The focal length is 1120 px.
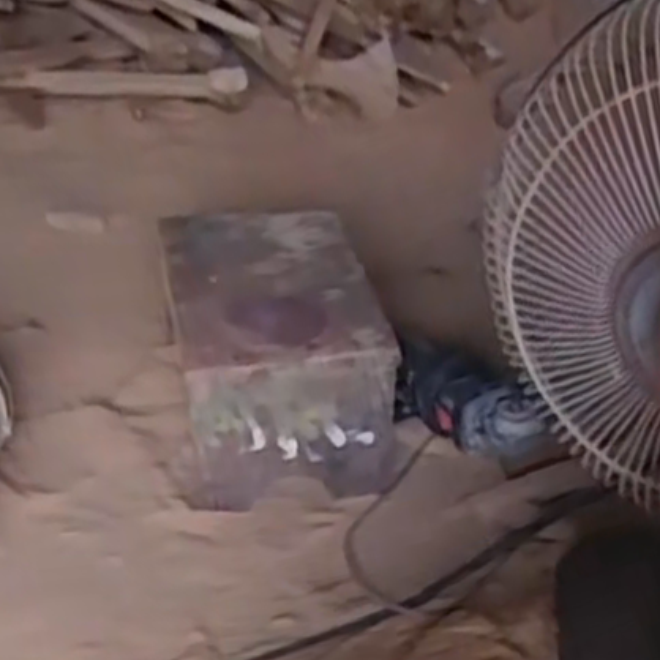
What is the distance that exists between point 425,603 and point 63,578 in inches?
12.82

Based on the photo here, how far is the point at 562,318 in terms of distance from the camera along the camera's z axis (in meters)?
0.693

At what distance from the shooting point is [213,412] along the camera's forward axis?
1019 mm

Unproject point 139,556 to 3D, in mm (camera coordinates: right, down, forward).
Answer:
(-177, 210, 1015)

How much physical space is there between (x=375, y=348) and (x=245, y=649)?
0.297m

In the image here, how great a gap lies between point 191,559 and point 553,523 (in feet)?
1.120

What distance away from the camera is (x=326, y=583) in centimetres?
99.1

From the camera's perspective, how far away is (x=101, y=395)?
122.5 centimetres

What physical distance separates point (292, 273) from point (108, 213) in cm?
54.1

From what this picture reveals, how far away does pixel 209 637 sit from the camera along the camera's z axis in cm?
92.2

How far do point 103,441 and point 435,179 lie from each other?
0.864 m

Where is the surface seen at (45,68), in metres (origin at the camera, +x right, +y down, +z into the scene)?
(-0.422, -0.380, 1.709)

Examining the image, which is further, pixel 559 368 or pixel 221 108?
pixel 221 108

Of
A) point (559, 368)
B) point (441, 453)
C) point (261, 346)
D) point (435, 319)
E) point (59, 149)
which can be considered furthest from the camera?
point (59, 149)

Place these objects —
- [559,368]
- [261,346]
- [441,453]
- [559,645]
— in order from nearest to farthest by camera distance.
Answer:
[559,368], [559,645], [261,346], [441,453]

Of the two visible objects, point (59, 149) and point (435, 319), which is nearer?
point (435, 319)

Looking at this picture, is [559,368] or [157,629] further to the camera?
[157,629]

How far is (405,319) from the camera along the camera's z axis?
141.1 centimetres

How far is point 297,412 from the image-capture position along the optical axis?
40.24 inches

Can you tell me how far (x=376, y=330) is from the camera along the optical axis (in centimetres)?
104.4

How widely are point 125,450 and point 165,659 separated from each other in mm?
293

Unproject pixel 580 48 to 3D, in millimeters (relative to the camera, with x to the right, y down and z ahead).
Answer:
(144, -160, 675)

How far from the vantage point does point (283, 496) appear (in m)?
1.082
